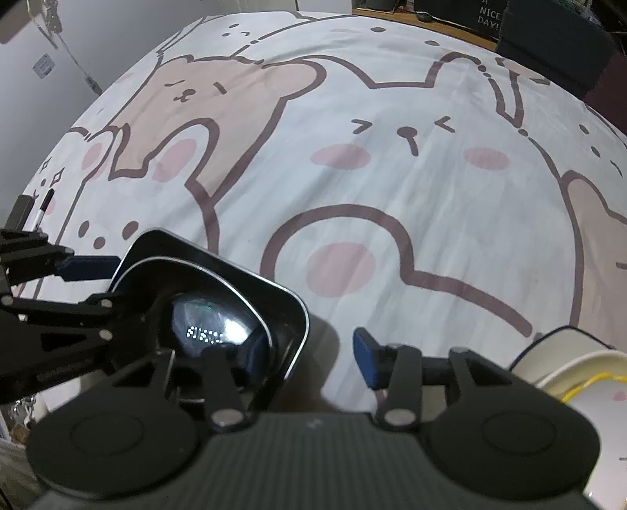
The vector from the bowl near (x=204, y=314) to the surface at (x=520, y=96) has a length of 435 millimeters.
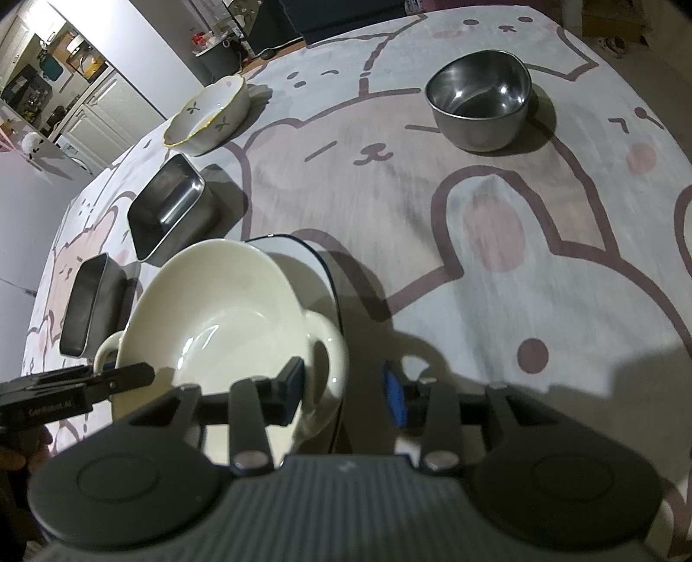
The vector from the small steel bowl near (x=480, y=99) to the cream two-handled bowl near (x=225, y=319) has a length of 290 millimeters.
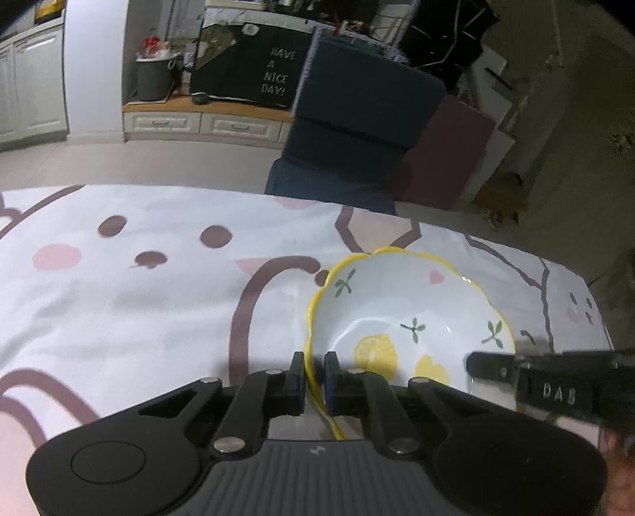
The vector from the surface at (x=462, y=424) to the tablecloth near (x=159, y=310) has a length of 174 millimeters.
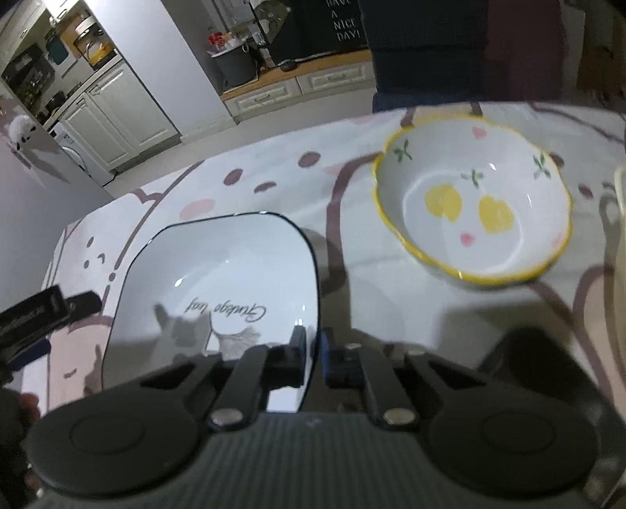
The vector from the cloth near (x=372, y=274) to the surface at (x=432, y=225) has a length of 76 millimeters.
